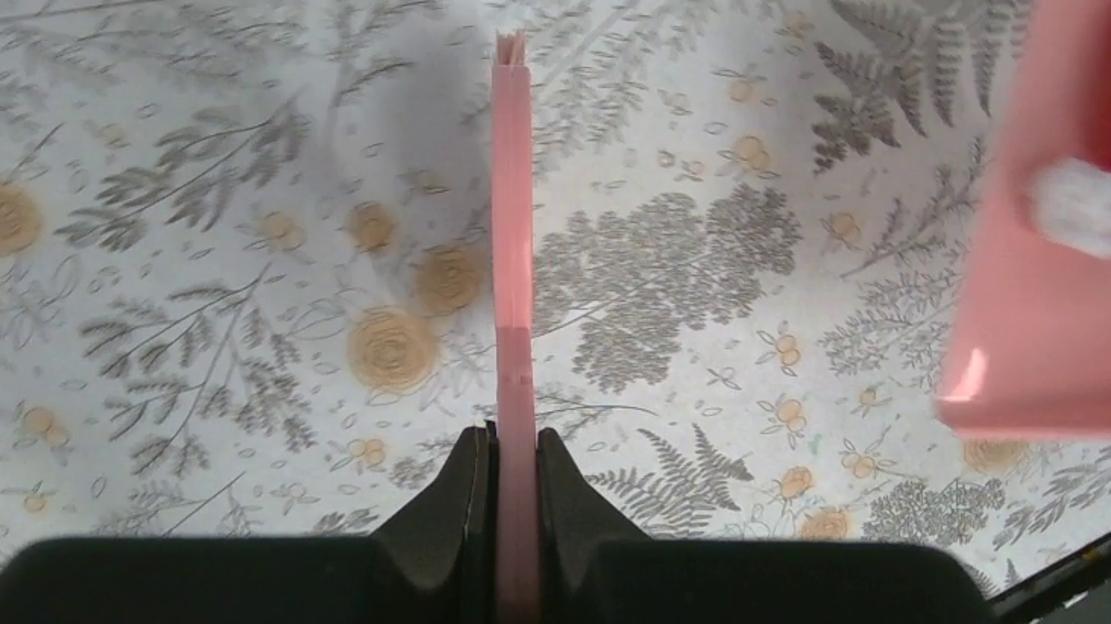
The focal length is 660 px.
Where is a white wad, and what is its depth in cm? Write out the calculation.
Pixel: (1102, 207)
Edges: (1099, 169), (1099, 255)
Span in pixels = 255 - 169 = 86 px
Physical span ~ 2.5 cm
Depth = focal length * physical span / span in pixels = 660 * 2.5 / 86 = 19.2 cm
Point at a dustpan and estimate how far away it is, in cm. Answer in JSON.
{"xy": [1049, 286], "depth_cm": 21.3}
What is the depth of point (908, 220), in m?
0.30
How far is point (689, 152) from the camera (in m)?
0.28
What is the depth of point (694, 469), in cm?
33.6
